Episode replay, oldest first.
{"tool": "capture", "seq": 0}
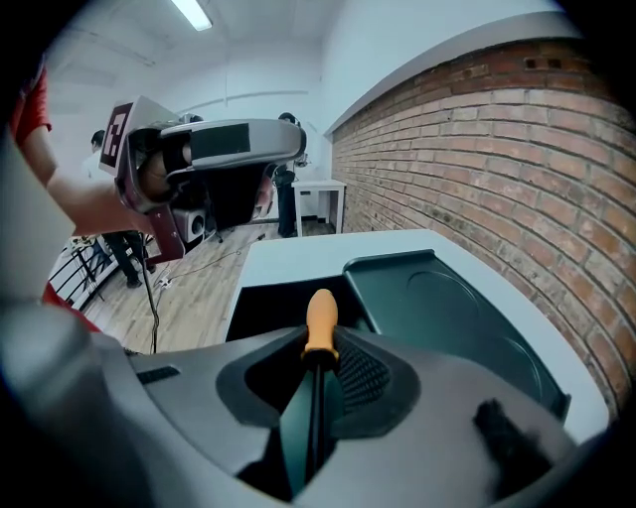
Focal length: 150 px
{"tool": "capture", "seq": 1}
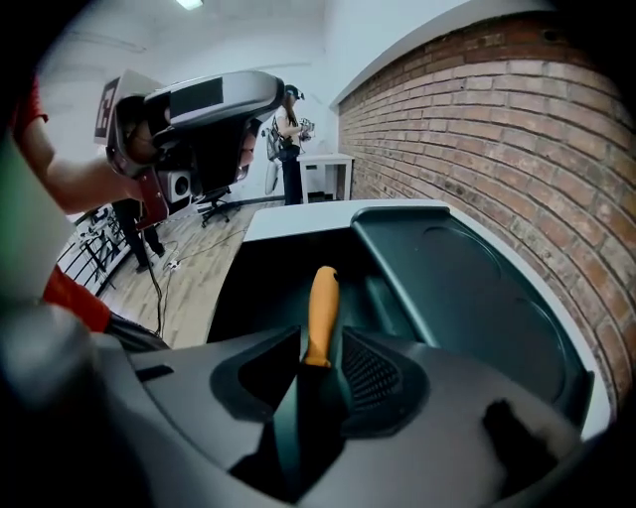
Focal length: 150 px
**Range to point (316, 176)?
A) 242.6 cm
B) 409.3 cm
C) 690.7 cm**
A) 242.6 cm

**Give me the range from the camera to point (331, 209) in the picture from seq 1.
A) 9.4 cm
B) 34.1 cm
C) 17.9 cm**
B) 34.1 cm

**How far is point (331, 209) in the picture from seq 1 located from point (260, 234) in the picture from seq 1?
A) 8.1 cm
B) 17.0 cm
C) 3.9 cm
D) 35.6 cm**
B) 17.0 cm

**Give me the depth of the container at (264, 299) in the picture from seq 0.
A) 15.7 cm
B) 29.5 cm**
A) 15.7 cm

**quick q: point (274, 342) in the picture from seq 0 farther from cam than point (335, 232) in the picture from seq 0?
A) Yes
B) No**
B) No

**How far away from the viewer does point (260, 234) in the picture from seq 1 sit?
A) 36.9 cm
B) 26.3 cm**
B) 26.3 cm

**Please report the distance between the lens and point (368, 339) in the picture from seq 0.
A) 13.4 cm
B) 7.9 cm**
B) 7.9 cm

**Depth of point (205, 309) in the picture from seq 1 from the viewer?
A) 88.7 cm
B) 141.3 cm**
A) 88.7 cm

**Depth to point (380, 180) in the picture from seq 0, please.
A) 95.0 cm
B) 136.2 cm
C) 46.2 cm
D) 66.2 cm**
A) 95.0 cm

